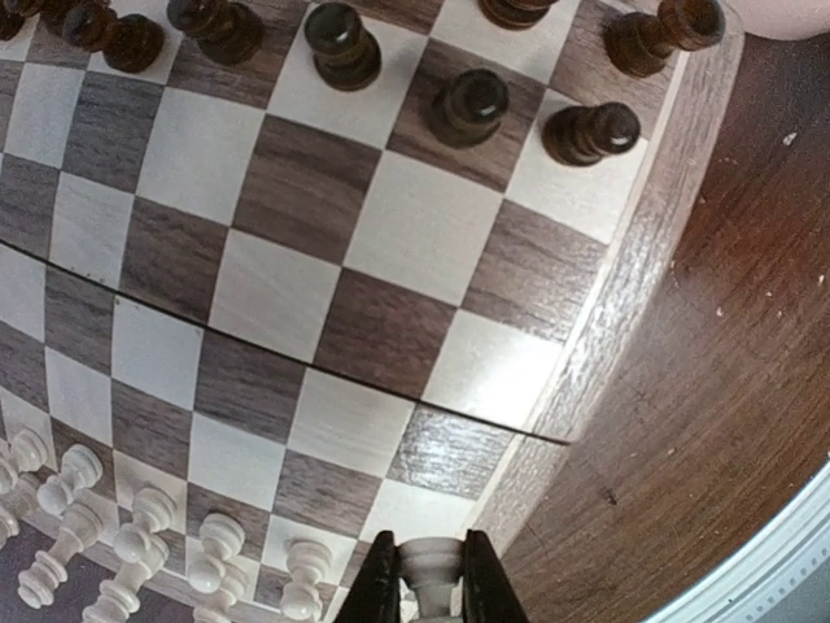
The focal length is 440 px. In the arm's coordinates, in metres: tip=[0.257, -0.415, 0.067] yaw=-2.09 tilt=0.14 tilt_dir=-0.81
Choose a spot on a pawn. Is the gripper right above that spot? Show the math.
Pawn: at (228, 31)
Where the gripper would land: (431, 551)
Gap right in the picture ≈ -0.044 m
Gap up in the picture ≈ 0.118 m
Picture right, in the arm's axes = (cos(yaw), sin(yaw)) = (cos(-2.09), sin(-2.09)) = (-0.496, -0.868)
Picture up, in the arm's axes = (-sin(yaw), cos(yaw)) = (0.868, -0.496)
Move = gap right × picture right + gap up × picture up = -0.044 × (-0.496, -0.868) + 0.118 × (0.868, -0.496) = (0.124, -0.020) m
Goal = tip + move = (0.257, -0.415) + (0.124, -0.020) = (0.381, -0.435) m
Distance to move = √(0.124² + (-0.020)²) = 0.126 m
Lined up (within 0.02 m)? 0.126 ≥ 0.02, so no
